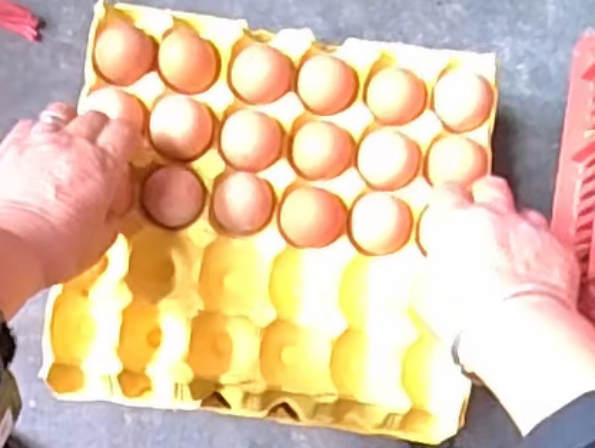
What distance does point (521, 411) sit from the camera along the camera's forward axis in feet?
1.28

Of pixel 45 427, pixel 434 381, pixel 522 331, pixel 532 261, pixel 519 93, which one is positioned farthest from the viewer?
pixel 519 93

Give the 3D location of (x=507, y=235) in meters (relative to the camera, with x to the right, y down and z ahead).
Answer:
(0.115, 0.007, 0.458)

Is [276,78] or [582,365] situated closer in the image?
[582,365]

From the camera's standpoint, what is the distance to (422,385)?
1.951 ft

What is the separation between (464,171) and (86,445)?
383mm

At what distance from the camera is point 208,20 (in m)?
0.62

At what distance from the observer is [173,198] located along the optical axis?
1.899ft

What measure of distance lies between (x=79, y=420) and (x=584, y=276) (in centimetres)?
41.9

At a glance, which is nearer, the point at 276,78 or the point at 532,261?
the point at 532,261

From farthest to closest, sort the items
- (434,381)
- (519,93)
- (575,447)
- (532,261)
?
(519,93)
(434,381)
(532,261)
(575,447)

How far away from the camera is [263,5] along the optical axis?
2.537 feet

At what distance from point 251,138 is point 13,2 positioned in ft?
0.95

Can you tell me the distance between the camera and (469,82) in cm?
62.3

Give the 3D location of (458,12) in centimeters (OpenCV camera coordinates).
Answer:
(14.9, -19.5, 79.4)

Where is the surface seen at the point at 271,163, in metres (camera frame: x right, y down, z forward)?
(-0.019, -0.043, 0.597)

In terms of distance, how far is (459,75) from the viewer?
62.4cm

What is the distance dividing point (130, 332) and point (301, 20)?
0.35 m

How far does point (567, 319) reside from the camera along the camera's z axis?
0.40 metres

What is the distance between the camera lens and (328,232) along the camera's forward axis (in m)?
0.59

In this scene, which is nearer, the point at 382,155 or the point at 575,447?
the point at 575,447

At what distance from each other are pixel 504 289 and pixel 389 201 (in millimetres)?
178

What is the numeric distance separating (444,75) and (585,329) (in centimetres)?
28.4
